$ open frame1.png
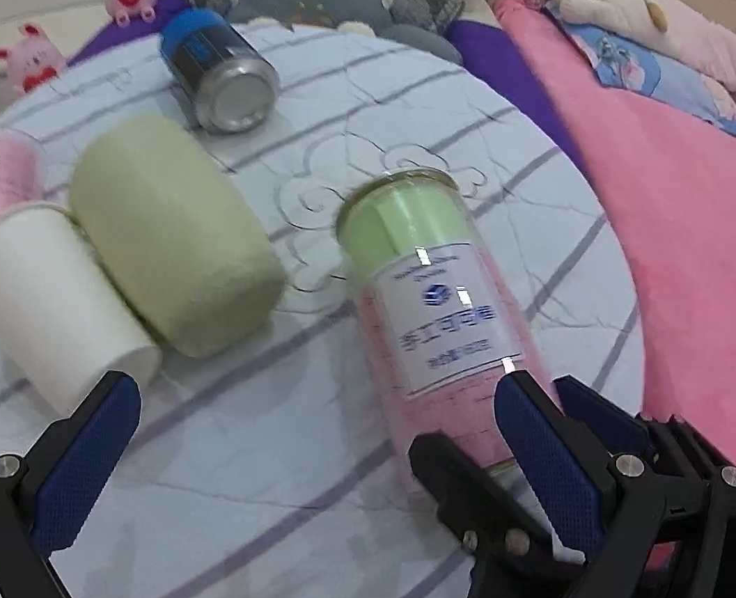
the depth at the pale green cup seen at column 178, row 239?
6.2 in
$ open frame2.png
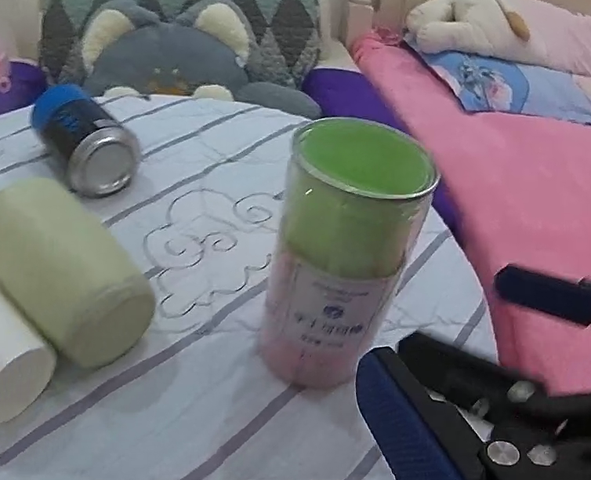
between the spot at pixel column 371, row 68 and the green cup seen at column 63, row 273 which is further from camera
the spot at pixel column 371, row 68
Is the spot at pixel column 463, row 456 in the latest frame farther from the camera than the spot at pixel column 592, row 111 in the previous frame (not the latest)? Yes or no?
no
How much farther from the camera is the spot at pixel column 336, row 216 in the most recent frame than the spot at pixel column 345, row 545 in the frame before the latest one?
1.5 in
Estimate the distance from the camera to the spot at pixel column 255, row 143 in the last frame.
18.1 in
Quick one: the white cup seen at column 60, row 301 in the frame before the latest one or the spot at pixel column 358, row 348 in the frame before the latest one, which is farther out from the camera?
the spot at pixel column 358, row 348 in the frame before the latest one
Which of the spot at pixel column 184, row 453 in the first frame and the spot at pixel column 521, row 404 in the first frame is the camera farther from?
the spot at pixel column 184, row 453 in the first frame
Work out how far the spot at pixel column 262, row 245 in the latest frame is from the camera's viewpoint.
13.8 in
